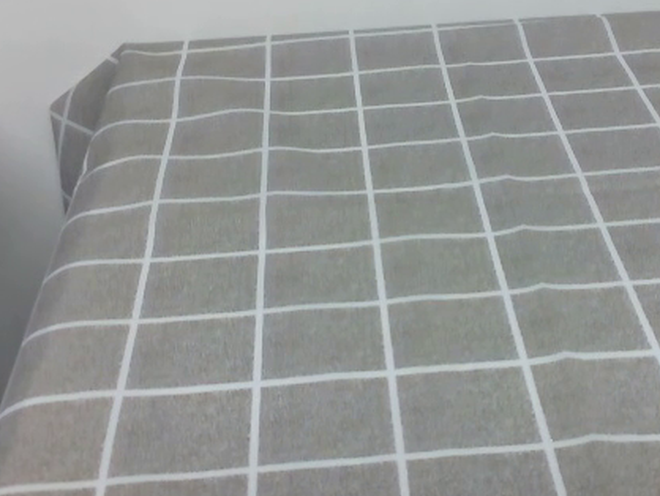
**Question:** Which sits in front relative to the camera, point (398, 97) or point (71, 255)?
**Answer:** point (71, 255)

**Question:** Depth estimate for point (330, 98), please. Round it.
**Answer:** around 53 centimeters

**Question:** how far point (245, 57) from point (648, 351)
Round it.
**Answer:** around 33 centimeters

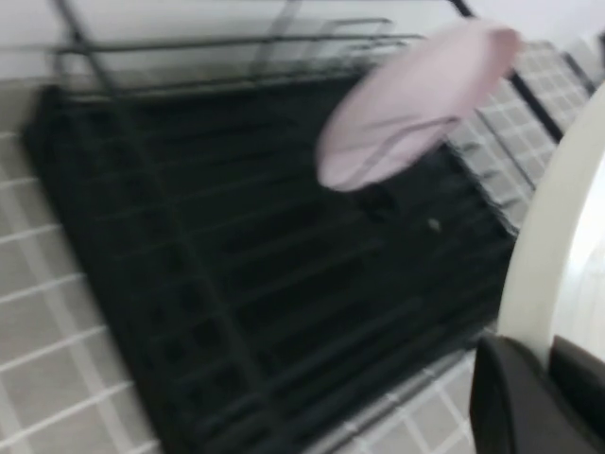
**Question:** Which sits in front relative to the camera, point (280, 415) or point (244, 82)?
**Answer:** point (280, 415)

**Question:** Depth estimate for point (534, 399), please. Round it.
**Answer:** around 8 centimeters

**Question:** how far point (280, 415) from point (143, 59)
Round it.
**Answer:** around 31 centimeters

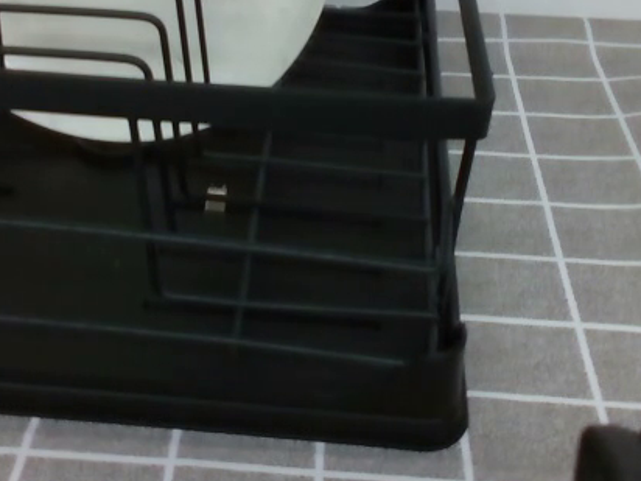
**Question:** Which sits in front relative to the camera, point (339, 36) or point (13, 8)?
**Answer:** point (13, 8)

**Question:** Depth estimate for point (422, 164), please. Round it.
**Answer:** around 40 centimeters

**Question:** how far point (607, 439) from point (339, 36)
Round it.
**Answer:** around 40 centimeters

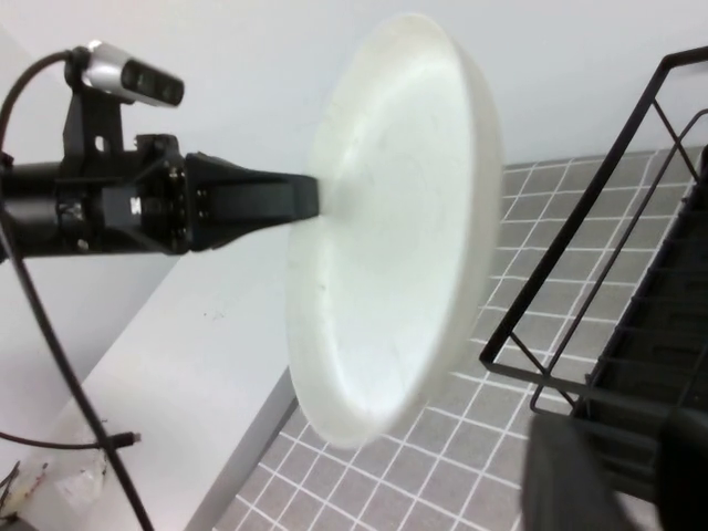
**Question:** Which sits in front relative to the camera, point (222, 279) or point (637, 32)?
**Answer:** point (637, 32)

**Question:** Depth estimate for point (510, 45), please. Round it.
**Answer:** around 63 centimeters

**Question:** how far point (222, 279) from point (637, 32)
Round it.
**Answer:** around 67 centimeters

